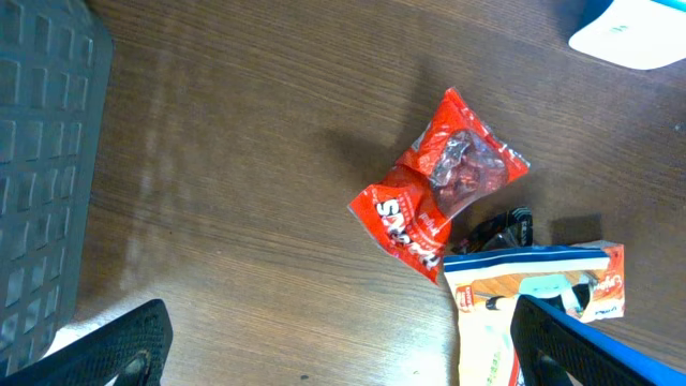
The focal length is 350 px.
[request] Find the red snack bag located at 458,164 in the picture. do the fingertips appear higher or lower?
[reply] Lower
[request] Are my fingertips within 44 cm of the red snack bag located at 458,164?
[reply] Yes
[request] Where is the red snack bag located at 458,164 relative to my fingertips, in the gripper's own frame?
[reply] Right 10.1 cm; down 4.0 cm; forward 21.7 cm
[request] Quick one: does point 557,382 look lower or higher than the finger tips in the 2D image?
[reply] Lower
